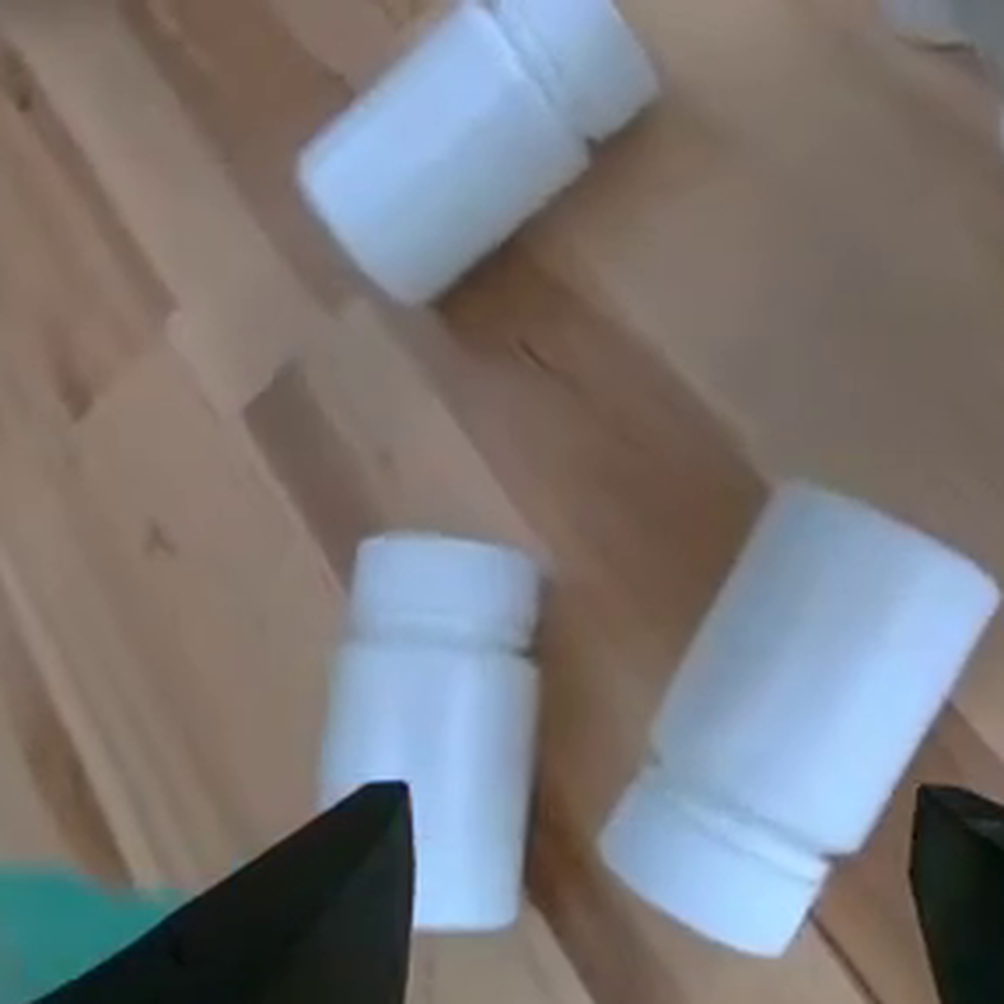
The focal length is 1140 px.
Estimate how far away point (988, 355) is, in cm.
20.4
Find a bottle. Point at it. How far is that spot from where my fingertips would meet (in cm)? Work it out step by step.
Where the fingertips would meet: at (682, 824), depth: about 10.9 cm
Bottle: at (432, 704), depth: about 20.3 cm
Ahead = object depth - fingertip depth = 20.3 - 10.9 = 9.4 cm
Right of the fingertips: about -3.6 cm
Down from the fingertips: about -0.5 cm
Distance = sqrt(ahead^2 + right^2 + down^2) = sqrt(9.4^2 + (-3.6)^2 + (-0.5)^2) = 10.1 cm
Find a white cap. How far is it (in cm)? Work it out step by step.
Position in the image: (439, 589)
Edges: (353, 577), (537, 599)
Apparent size = sqrt((537 - 353)^2 + (599 - 577)^2) = 185 px
Real size: about 3.5 cm
Distance = focal length * real size / apparent size = 1140 * 3.5 / 185 = 21.6 cm
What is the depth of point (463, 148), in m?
0.222
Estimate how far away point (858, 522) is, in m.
0.173
